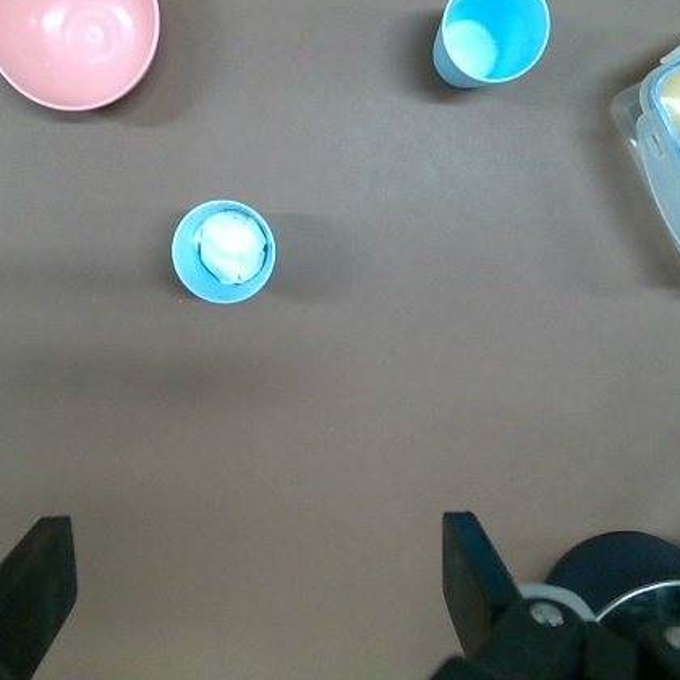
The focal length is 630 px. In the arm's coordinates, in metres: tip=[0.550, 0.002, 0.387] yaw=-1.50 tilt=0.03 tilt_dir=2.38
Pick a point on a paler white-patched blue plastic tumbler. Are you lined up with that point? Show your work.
Paler white-patched blue plastic tumbler: at (225, 250)
Spot straight below the gripper: (293, 302)
Error right in the image ~ -0.054 m
Error up in the image ~ 0.048 m
Image right, in the arm's axes = (cos(yaw), sin(yaw)) = (cos(-1.50), sin(-1.50)) = (0.071, -0.997)
Image up, in the arm's axes = (-sin(yaw), cos(yaw)) = (0.997, 0.071)
Move = error right * image right + error up * image up = -0.054 * (0.071, -0.997) + 0.048 * (0.997, 0.071) = (0.044, 0.057) m
New position = tip + move = (0.550, 0.002) + (0.044, 0.057) = (0.594, 0.059) m
Distance to move = sqrt(0.044**2 + 0.057**2) = 0.072 m
Lined up (within 0.02 m)? 0.072 >= 0.02, so no
